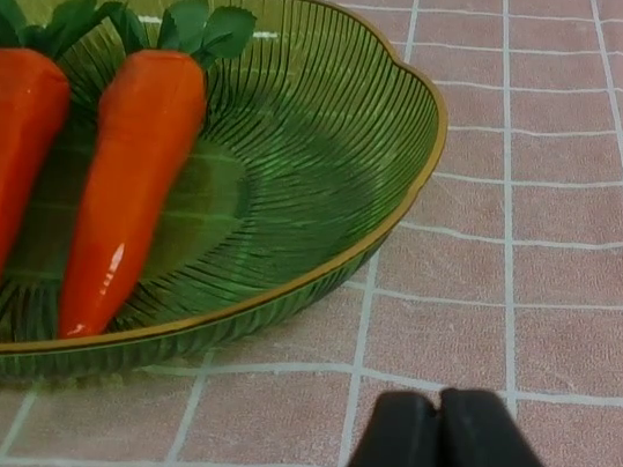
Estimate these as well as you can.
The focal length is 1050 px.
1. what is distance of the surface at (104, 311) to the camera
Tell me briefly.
33.5 centimetres.
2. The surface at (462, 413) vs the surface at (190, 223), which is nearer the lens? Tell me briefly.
The surface at (462, 413), by the look of it.
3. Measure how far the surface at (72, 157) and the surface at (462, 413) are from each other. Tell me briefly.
~33.0 centimetres
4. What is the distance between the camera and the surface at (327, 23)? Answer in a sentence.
I'd say 43.7 centimetres.
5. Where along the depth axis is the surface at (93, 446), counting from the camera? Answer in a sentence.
I'd estimate 29.9 centimetres.
